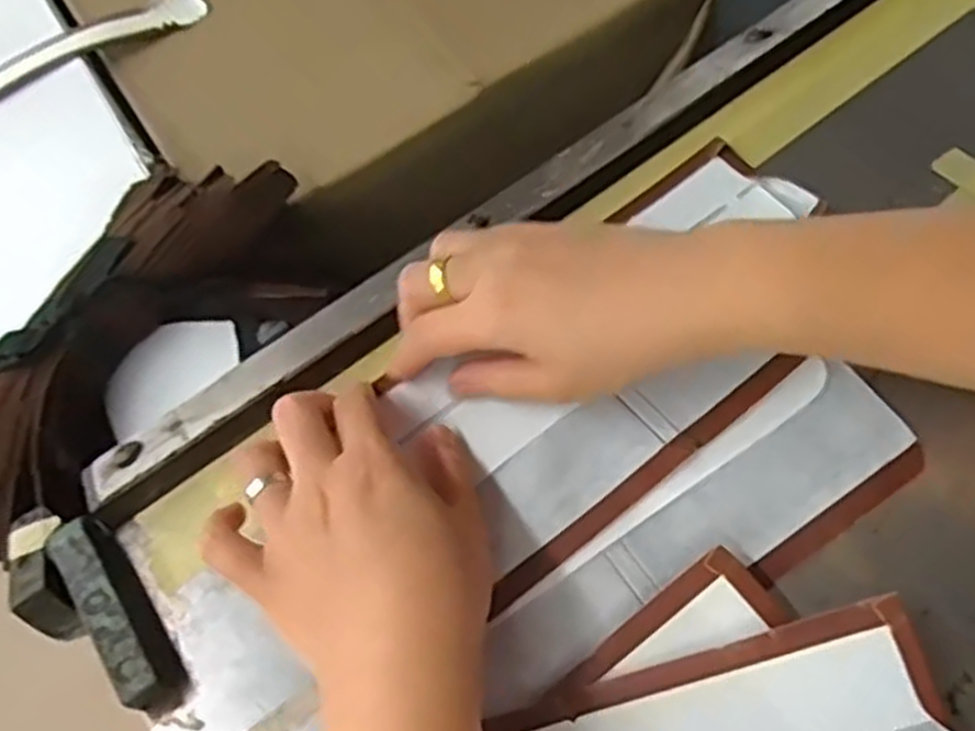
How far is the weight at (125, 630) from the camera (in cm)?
32.8
